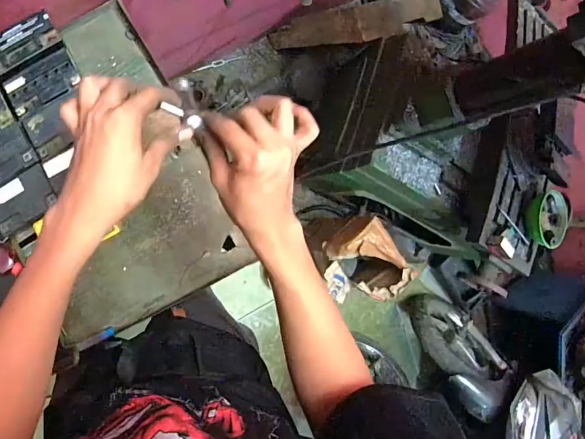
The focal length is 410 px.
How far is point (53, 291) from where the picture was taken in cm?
27.9

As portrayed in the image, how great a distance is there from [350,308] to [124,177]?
55.29 inches

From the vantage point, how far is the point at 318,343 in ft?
1.325

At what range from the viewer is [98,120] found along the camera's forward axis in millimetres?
293

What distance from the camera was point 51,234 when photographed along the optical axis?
10.98 inches

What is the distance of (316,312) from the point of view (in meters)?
0.402

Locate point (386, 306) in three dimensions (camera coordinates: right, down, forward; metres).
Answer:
(0.391, 0.338, 1.590)

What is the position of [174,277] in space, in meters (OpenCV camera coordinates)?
(-0.183, 0.093, 0.620)

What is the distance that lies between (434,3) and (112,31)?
1.026 meters

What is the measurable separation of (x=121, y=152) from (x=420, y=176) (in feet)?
2.750

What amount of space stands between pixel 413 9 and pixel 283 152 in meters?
1.023

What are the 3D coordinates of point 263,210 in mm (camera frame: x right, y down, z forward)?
(-27, -8, 375)

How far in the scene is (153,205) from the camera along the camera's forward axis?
618 mm

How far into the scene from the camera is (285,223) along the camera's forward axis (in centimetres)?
40.4

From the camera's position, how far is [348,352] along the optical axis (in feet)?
1.385

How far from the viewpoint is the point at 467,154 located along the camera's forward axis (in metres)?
0.934
